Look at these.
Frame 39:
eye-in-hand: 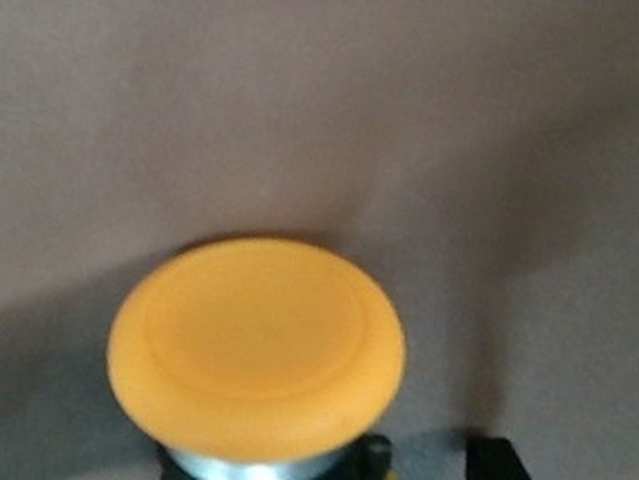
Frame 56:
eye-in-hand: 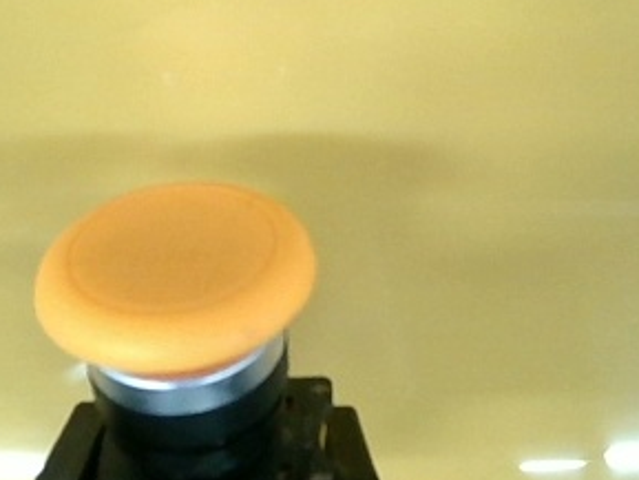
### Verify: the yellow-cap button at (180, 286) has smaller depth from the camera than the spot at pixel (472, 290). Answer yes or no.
yes

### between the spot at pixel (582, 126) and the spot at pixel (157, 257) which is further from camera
the spot at pixel (582, 126)

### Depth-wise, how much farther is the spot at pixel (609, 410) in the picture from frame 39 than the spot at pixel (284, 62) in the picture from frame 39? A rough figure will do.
34mm

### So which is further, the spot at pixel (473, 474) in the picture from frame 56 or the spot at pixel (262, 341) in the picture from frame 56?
the spot at pixel (473, 474) in the picture from frame 56

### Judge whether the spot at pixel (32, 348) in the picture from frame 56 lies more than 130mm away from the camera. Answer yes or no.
yes

